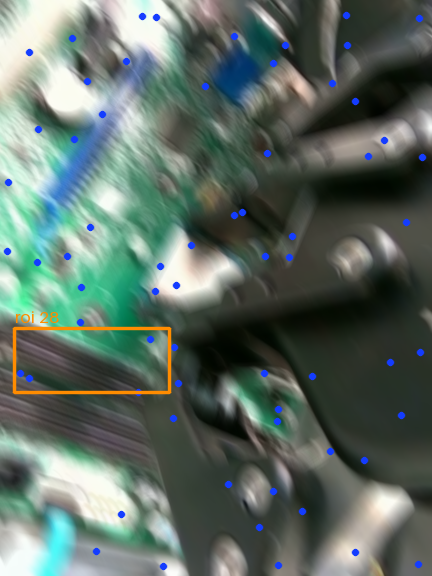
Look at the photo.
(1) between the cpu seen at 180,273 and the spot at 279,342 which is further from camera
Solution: cpu seen at 180,273
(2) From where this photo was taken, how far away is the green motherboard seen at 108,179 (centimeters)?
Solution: 16.5
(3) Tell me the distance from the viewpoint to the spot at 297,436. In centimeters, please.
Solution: 21.6
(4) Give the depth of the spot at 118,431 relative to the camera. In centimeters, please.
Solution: 15.3
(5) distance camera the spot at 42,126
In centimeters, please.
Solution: 15.3
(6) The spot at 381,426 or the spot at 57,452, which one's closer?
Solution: spot at 381,426
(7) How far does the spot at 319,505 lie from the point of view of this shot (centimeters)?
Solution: 6.2
